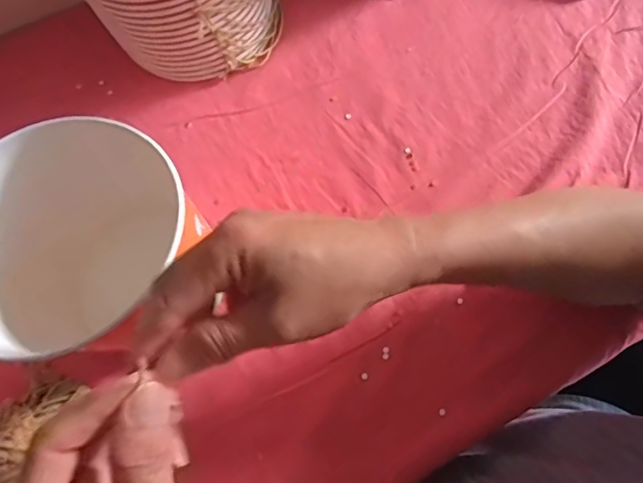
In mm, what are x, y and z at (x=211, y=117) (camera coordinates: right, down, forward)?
(-108, -127, 524)

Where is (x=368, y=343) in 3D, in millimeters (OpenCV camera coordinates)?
(42, 88, 423)

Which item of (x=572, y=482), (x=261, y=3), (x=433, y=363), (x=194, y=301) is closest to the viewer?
(x=194, y=301)

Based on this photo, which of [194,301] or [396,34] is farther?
[396,34]

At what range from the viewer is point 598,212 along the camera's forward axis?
1.041 ft

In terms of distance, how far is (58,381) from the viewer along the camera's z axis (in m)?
0.449

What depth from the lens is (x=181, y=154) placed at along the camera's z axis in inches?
20.29

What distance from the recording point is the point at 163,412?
0.834 ft

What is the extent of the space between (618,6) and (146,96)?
519 millimetres

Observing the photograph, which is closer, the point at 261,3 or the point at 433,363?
the point at 433,363

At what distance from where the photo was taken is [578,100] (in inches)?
18.03

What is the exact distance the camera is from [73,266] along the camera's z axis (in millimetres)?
474

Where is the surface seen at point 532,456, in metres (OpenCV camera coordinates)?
(0.166, 0.170, 0.365)

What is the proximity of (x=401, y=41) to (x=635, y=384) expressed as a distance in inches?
19.13

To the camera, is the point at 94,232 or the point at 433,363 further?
the point at 94,232

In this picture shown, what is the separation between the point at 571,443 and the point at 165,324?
30.3 centimetres

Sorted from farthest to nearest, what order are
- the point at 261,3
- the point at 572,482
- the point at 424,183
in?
the point at 261,3 → the point at 424,183 → the point at 572,482

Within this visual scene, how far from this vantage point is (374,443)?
407 mm

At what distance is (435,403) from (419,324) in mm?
67

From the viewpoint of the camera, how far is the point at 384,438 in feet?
1.331

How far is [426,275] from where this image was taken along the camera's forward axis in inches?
10.80

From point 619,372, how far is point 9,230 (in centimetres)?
64.1

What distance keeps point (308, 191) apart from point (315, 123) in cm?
7.4
